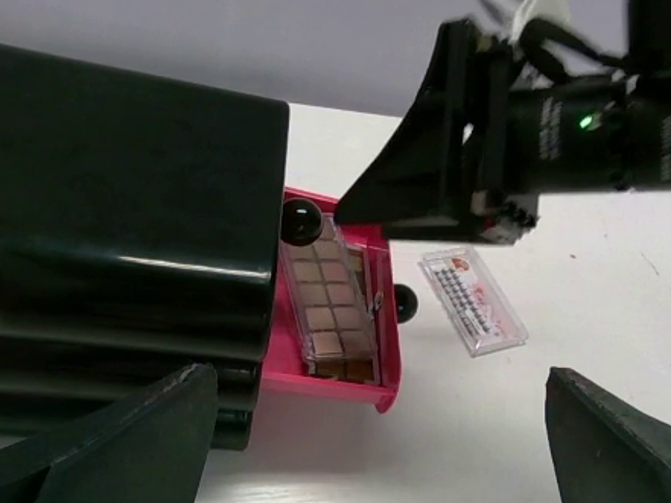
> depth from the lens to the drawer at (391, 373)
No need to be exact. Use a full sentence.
Along the camera's viewing axis, the drawer at (391, 373) is 396 mm out.
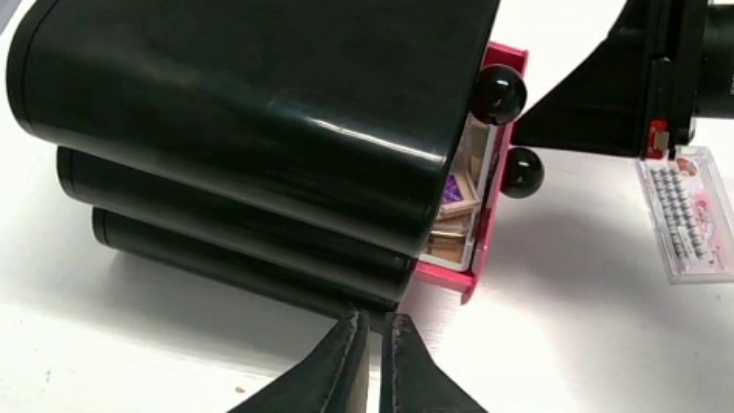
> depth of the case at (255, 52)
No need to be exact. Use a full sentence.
Along the camera's viewing axis, the case is 262 mm out.
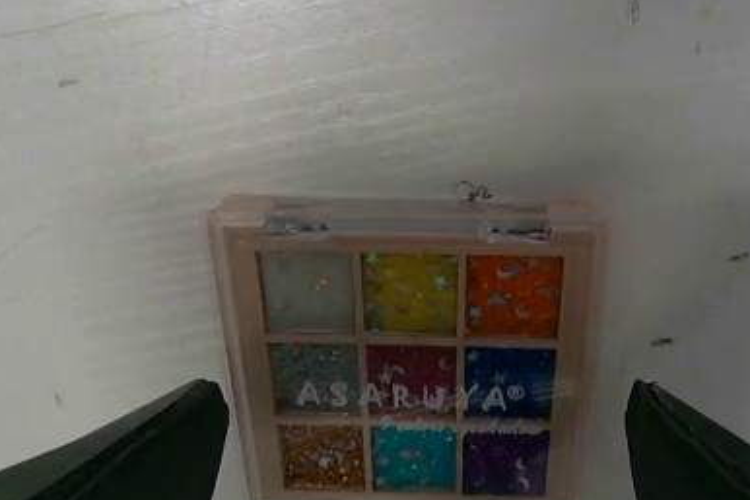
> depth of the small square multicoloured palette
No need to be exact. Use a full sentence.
Along the camera's viewing axis, the small square multicoloured palette is 148 mm out.
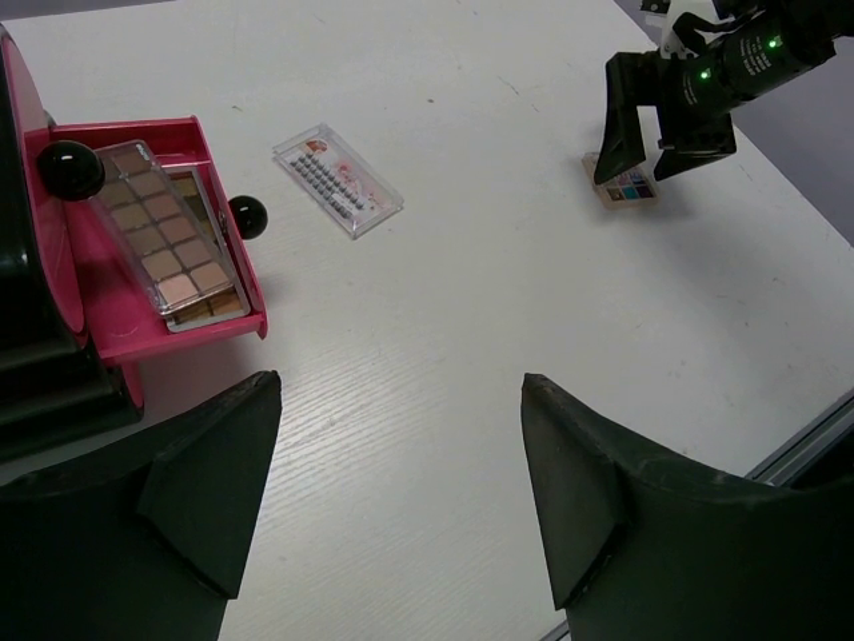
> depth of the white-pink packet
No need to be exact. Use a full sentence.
Along the camera's viewing axis, the white-pink packet is 497 mm out.
